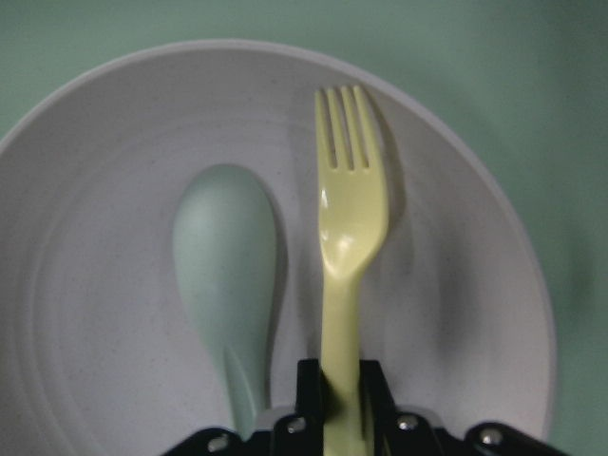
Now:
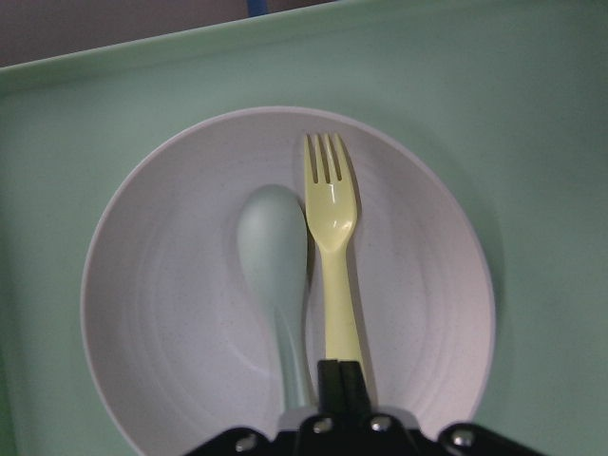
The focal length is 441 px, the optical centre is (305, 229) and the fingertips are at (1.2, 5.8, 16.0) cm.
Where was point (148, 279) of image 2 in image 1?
[47, 294]
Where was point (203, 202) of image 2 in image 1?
[125, 187]
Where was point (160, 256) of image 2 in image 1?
[63, 263]
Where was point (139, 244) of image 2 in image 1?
[30, 244]
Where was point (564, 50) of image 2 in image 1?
out of view
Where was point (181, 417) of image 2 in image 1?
out of view
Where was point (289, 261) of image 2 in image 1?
[247, 281]
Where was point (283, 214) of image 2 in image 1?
[240, 211]
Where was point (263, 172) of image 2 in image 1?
[214, 146]
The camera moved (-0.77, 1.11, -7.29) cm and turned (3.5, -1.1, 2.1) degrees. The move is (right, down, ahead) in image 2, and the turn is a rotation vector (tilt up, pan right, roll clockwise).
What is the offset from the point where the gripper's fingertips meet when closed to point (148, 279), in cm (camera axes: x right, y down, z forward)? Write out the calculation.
In image 1: (47, 294)
Lens distortion: small
With the camera's turn undone = (47, 294) rotated by (-3.5, 1.1, -2.1) degrees = (58, 330)
Disparity in x = 58 - 148 = -90 px
Pixels from centre = 58 - 305 = -247 px
Depth = (focal length * move right - pixels from centre * move ahead) / disparity = (441 * (-0.77) - (-247) * (-7.29)) / (-90) = (-339.57 - 1800.63) / (-90) = -2140.2 / (-90) = 23.8 cm
Right of the camera = (x - centre x) * depth / focal length = (148 - 305) * 23.8 / 441 = -8.5 cm
Down from the camera = (y - centre y) * depth / focal length = (279 - 229) * 23.8 / 441 = 2.7 cm
From the fingertips = (right, down, depth) - fingertips = (-8.5, 2.7, 23.8) - (1.2, 5.8, 16.0) = (-9.7, -3.1, 7.8) cm
Is that point where the fingertips would close? no
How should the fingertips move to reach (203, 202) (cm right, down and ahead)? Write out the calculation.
In image 1: (125, 187)
Lens distortion: small
With the camera's turn undone = (125, 187) rotated by (-3.5, 1.1, -2.1) degrees = (134, 221)
Disparity in x = 134 - 203 = -69 px
Pixels from centre = 134 - 305 = -171 px
Depth = (focal length * move right - pixels from centre * move ahead) / disparity = (441 * (-0.77) - (-171) * (-7.29)) / (-69) = (-339.57 - 1246.59) / (-69) = -1586.16 / (-69) = 23.0 cm
Right of the camera = (x - centre x) * depth / focal length = (203 - 305) * 23.0 / 441 = -5.3 cm
Down from the camera = (y - centre y) * depth / focal length = (202 - 229) * 23.0 / 441 = -1.4 cm
From the fingertips = (right, down, depth) - fingertips = (-5.3, -1.4, 23.0) - (1.2, 5.8, 16.0) = (-6.5, -7.2, 7.0) cm
Is that point where the fingertips would close? no
